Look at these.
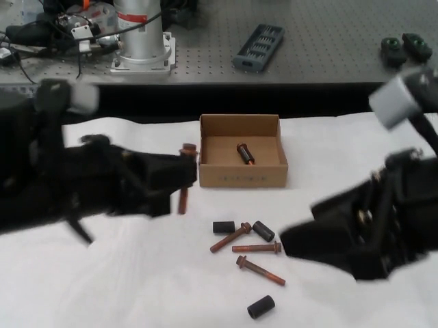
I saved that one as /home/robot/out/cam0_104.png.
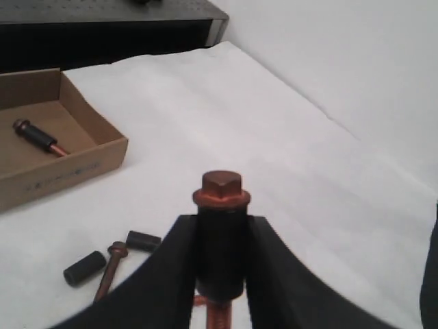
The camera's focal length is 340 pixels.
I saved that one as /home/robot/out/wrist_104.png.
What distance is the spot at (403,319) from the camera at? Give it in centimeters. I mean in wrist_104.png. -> 40.0cm.
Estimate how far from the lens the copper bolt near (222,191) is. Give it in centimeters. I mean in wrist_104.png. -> 10.1cm.
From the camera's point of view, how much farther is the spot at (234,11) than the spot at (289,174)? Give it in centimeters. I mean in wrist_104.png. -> 26.8cm.
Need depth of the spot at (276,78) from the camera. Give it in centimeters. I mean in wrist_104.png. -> 77.1cm.
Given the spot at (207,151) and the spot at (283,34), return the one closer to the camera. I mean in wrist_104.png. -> The spot at (207,151).
